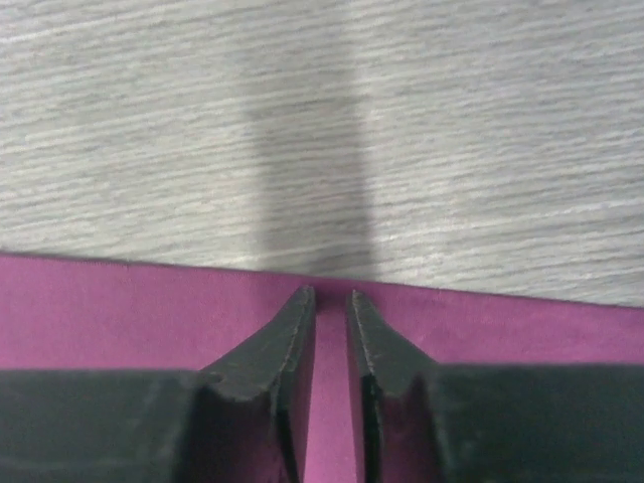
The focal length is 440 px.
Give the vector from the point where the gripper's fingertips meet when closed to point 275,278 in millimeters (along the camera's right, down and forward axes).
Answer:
(-18, -7, 1)

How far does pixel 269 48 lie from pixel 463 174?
0.071 meters

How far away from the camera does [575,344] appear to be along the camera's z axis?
15.7 centimetres

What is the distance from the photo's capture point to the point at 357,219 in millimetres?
144

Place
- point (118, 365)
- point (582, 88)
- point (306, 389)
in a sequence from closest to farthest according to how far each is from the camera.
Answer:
point (306, 389), point (582, 88), point (118, 365)

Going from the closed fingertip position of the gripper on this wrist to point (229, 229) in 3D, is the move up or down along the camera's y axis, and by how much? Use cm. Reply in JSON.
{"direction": "up", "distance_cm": 2.4}

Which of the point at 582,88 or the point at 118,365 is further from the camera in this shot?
the point at 118,365

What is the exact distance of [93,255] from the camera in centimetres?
14.9

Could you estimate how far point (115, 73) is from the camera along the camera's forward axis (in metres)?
0.131

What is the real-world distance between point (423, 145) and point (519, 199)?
37 mm

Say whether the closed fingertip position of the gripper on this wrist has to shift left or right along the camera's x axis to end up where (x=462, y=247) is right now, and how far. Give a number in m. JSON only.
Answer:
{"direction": "right", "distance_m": 0.045}

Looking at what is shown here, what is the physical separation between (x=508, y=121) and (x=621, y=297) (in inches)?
3.08

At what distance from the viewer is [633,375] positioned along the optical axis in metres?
0.033

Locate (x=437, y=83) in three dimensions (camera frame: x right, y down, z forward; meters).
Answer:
(0.035, -0.048, 0.130)

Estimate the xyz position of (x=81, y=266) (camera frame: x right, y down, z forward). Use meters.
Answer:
(-0.082, 0.008, 0.150)

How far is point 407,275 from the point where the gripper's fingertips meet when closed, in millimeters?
28

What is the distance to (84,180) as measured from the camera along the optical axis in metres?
0.141

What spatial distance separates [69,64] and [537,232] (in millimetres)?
156

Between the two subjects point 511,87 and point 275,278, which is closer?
point 511,87

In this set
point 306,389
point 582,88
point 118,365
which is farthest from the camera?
point 118,365

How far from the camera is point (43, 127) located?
0.446 feet

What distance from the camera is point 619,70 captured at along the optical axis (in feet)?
0.420

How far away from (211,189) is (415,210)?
0.217ft

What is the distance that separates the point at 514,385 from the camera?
0.033 m

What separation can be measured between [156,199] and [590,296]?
0.153 metres

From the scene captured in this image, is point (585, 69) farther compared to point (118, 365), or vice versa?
point (118, 365)

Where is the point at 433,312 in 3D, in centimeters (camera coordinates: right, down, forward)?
(4.0, 2.5, 15.4)
